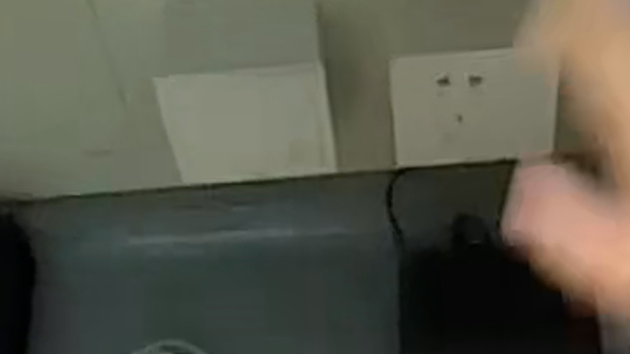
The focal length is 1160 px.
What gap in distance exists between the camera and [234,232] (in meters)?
0.79

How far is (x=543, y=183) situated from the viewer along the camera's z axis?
35.3 cm

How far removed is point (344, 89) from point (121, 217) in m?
0.20

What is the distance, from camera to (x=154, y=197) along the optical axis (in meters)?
0.78

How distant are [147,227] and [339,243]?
130 millimetres

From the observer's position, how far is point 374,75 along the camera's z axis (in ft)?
2.13

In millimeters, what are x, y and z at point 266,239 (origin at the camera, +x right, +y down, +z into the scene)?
(-33, 43, 797)

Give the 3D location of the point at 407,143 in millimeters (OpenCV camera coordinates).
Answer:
(50, -18, 627)

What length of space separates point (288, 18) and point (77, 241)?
0.23m

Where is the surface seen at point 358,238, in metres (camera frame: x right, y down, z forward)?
(0.030, 0.042, 0.798)

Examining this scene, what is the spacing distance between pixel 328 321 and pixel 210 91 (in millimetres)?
245

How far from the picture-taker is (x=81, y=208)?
2.525 ft

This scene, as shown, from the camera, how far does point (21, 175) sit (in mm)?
747

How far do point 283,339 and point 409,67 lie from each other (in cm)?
27.3

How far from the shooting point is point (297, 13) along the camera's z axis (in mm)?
636

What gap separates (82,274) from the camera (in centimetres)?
77.4

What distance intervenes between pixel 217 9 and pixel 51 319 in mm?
260

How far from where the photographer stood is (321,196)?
799 millimetres
